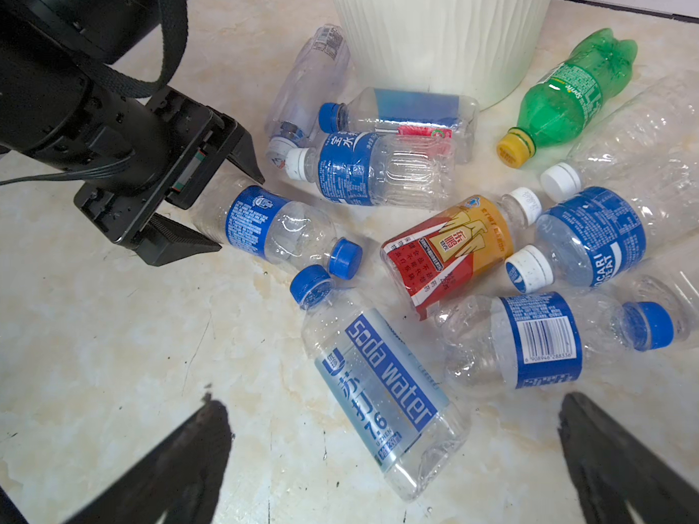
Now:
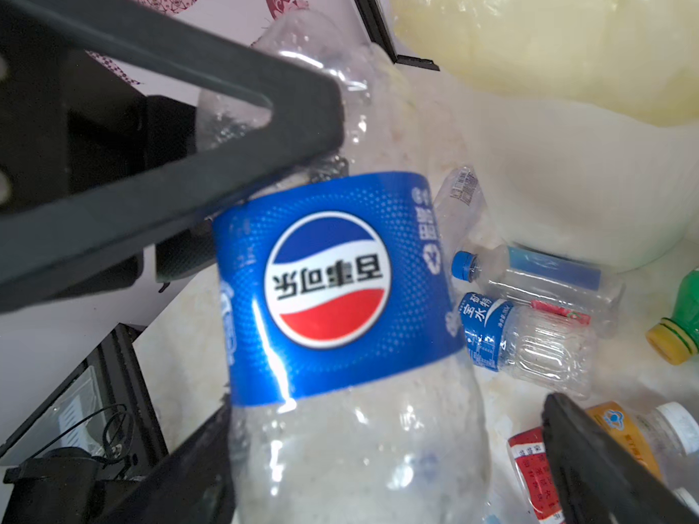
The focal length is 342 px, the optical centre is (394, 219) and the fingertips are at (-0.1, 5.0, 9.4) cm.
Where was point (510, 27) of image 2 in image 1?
out of view
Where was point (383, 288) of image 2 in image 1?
out of view
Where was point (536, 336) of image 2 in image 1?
[403, 151]
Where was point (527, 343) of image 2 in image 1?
[395, 158]
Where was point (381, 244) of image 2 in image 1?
out of view
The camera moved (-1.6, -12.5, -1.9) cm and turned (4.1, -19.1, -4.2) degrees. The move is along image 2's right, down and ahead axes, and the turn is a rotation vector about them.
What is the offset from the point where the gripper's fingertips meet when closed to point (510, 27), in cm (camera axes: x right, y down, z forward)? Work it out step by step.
Same point in image 1: out of view, so can't triangulate
Depth by eye ~ 17.0 cm
Right of the camera ~ 5.8 cm
Down from the camera ~ -8.9 cm
Offset = (right, down, depth) - fingertips = (5.8, -8.9, 17.0) - (-0.1, 5.0, 9.4) = (5.9, -13.9, 7.6) cm
Between the fingers? no
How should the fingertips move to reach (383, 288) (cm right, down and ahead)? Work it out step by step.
Same point in image 1: out of view, so can't triangulate
Depth by eye ~ 7.6 cm
Right of the camera = (x - centre x) * depth / focal length = (383 - 394) * 7.6 / 342 = -0.2 cm
Down from the camera = (y - centre y) * depth / focal length = (288 - 219) * 7.6 / 342 = 1.5 cm
Offset = (right, down, depth) - fingertips = (-0.2, 1.5, 7.6) - (-0.1, 5.0, 9.4) = (-0.1, -3.5, -1.8) cm
Between the fingers? no
